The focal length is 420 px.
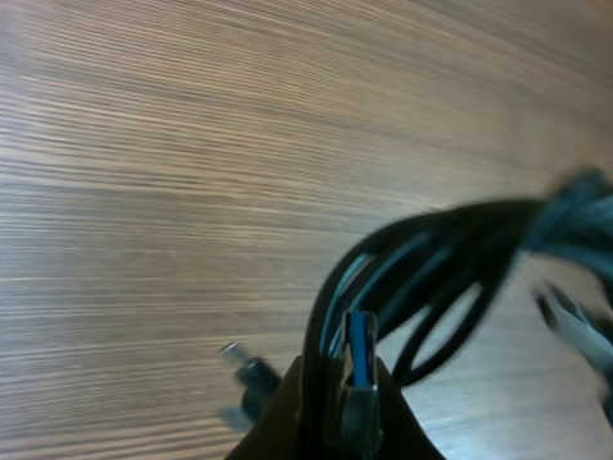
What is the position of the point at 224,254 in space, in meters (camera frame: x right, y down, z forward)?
(-0.047, 0.014, 0.242)

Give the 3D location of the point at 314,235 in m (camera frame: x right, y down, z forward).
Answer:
(0.006, 0.004, 0.263)

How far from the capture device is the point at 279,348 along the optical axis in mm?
254

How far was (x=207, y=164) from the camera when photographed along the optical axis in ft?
0.783

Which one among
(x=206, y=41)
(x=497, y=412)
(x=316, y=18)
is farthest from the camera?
(x=497, y=412)

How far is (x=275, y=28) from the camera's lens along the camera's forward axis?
0.253m

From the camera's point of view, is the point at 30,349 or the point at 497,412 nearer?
the point at 30,349

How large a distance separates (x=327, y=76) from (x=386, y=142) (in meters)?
0.059

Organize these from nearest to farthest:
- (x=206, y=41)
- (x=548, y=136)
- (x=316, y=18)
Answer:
(x=206, y=41) → (x=316, y=18) → (x=548, y=136)

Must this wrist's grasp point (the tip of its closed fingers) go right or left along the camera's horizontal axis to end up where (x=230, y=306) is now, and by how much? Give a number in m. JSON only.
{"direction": "left", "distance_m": 0.050}

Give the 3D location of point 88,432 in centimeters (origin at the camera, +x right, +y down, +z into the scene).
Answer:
(-11.0, 10.2, 21.7)

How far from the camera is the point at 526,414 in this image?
0.338m

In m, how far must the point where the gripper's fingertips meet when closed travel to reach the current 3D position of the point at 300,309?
0.165

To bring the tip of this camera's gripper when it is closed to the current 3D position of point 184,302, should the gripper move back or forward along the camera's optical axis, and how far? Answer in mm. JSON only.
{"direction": "forward", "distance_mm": 139}

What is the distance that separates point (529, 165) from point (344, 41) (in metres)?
0.190

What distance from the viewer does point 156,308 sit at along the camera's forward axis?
22.9 centimetres

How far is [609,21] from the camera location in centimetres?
37.9

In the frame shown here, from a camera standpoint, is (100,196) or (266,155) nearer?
(100,196)

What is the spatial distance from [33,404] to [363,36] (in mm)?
281

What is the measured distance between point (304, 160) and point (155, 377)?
0.150 metres

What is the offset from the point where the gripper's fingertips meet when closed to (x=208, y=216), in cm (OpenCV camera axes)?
(-6.1, -4.2, 14.4)

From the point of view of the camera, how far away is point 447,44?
0.994 feet

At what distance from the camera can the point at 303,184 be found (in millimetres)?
260

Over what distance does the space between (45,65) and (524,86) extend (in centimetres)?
33.7

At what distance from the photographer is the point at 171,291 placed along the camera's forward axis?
0.760 feet

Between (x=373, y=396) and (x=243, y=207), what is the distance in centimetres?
18.8

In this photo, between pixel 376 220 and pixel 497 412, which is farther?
pixel 497 412
